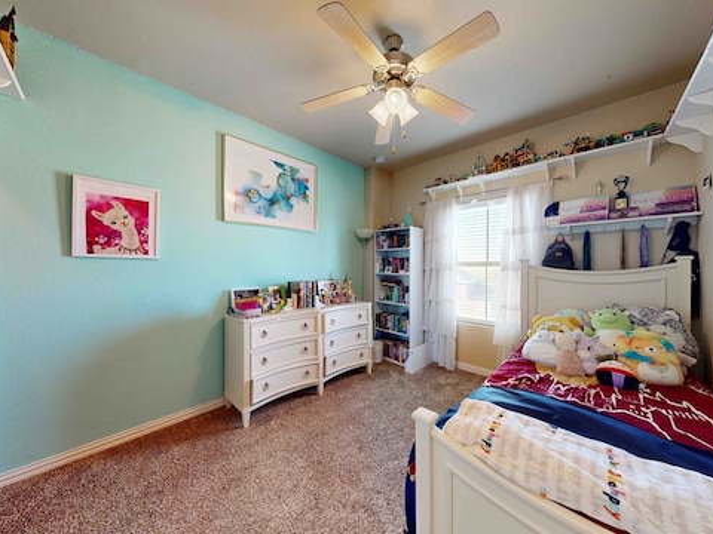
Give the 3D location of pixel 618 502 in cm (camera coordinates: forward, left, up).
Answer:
(58, -56, -50)

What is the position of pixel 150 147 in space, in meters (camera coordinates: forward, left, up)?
(2.20, 1.43, 0.84)

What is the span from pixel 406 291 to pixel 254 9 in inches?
107

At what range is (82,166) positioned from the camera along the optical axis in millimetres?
1942

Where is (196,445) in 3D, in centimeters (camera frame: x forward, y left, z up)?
(200, 102, -117)

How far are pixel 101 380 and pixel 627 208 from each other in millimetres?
3862

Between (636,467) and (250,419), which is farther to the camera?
(250,419)

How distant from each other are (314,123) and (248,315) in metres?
1.75

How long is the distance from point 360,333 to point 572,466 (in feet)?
8.12

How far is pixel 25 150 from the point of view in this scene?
1.77 metres

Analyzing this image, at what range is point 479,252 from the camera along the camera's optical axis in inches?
120

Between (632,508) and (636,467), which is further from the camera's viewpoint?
(636,467)

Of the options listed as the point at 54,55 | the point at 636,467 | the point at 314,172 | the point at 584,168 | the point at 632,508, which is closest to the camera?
the point at 632,508

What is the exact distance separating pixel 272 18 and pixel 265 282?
6.44 feet

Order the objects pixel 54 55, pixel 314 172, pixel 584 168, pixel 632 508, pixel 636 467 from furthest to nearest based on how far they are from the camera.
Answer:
pixel 314 172 → pixel 584 168 → pixel 54 55 → pixel 636 467 → pixel 632 508

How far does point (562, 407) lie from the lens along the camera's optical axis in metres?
1.14

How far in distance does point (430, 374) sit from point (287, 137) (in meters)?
2.80

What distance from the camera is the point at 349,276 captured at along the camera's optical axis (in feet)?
11.8

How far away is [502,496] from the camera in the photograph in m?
0.71

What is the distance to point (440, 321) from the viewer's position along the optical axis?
3.24m

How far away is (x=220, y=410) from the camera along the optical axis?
247 centimetres

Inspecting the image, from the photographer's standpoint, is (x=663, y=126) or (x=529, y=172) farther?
(x=529, y=172)

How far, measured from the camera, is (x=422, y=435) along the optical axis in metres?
0.94
